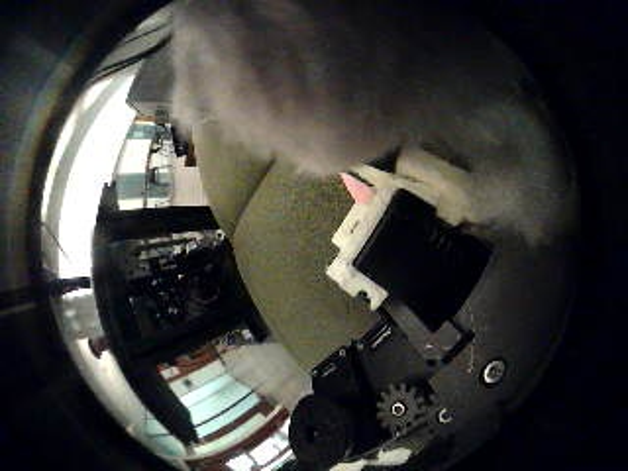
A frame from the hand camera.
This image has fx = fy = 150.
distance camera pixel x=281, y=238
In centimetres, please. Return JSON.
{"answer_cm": 14.7}
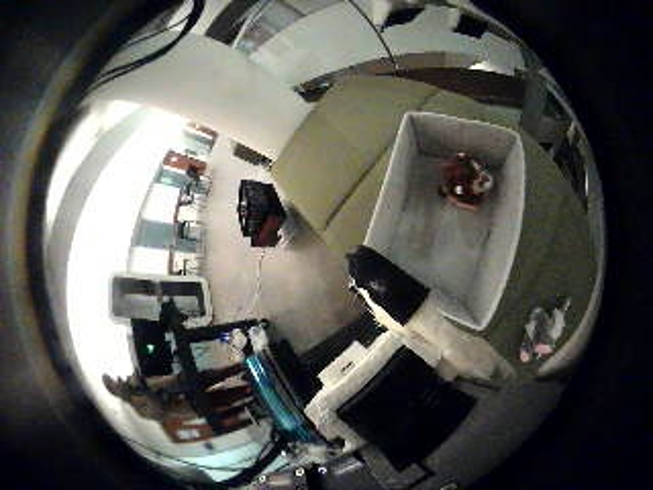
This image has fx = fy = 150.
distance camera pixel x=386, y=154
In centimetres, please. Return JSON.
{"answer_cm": 42.9}
